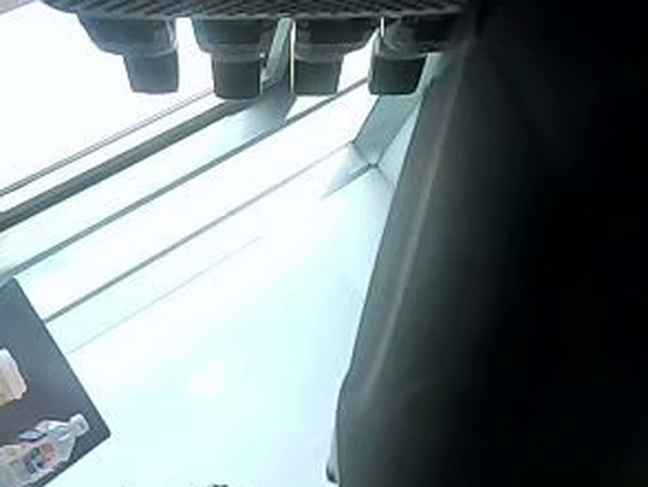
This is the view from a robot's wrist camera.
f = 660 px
How far does the spot at pixel x=380, y=377 lie from the point of view of this shot? Answer: approximately 7 cm
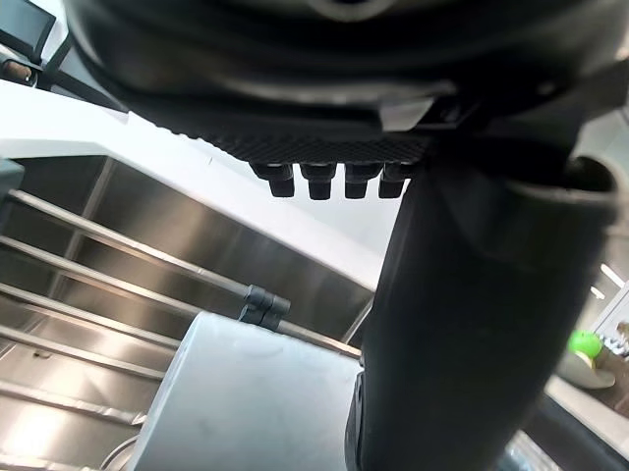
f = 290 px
How far does the spot at pixel x=196, y=373 lie from the point of view of this shot? Answer: approximately 9 cm
